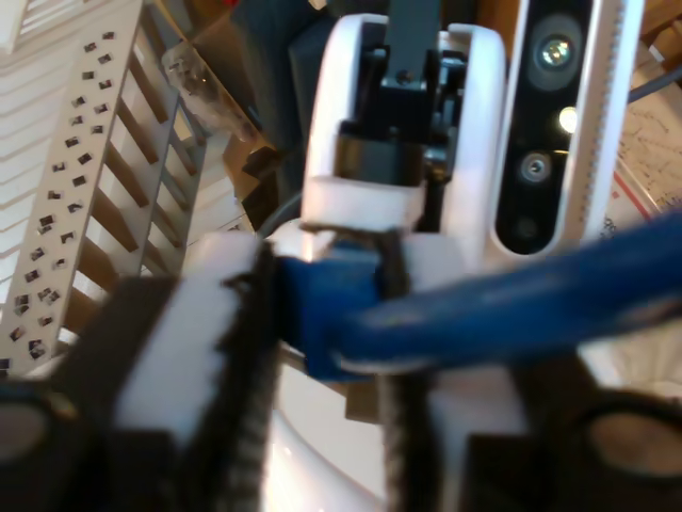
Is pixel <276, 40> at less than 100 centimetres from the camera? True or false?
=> false
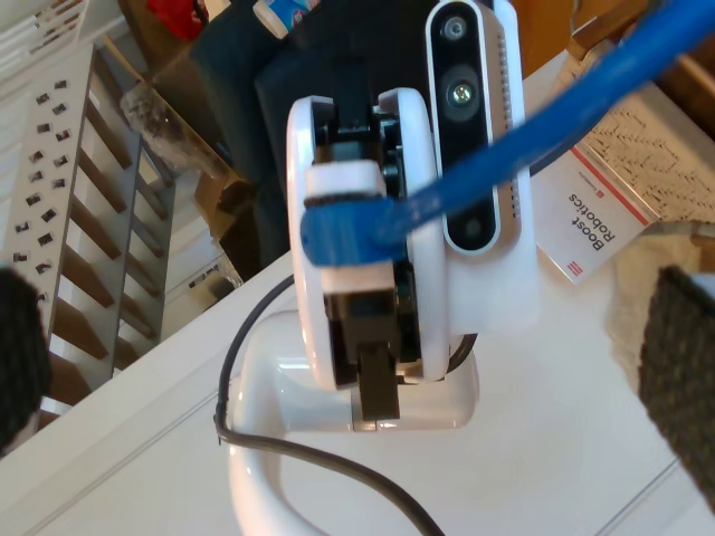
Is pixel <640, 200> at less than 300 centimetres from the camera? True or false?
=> true
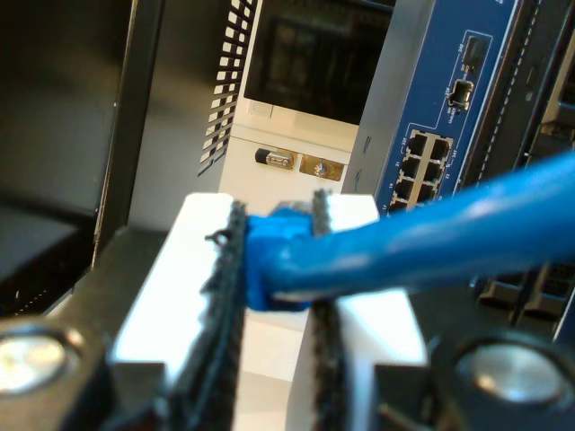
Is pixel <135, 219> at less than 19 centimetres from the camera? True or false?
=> false
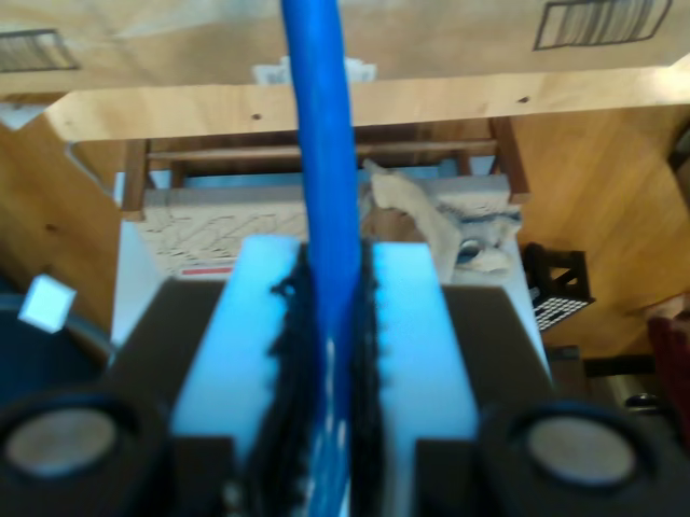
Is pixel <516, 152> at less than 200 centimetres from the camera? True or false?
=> true
